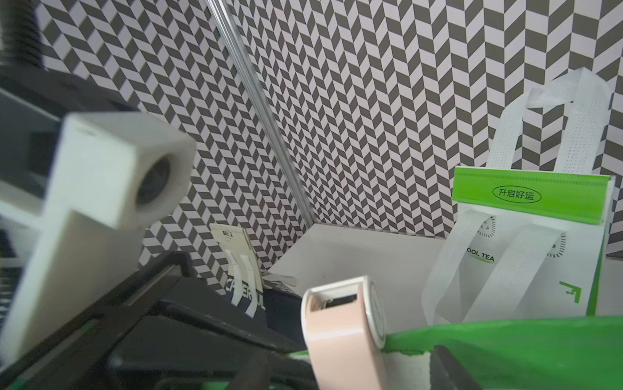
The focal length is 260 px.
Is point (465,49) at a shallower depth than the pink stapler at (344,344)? no
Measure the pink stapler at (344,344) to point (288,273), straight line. 59.2 cm
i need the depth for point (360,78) 52.2 cm
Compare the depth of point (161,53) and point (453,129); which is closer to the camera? point (453,129)
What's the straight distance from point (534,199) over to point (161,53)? 69.9 cm
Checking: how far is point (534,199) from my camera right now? 19.9 cm
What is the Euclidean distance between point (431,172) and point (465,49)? 20.5 cm
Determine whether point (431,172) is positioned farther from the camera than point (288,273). no
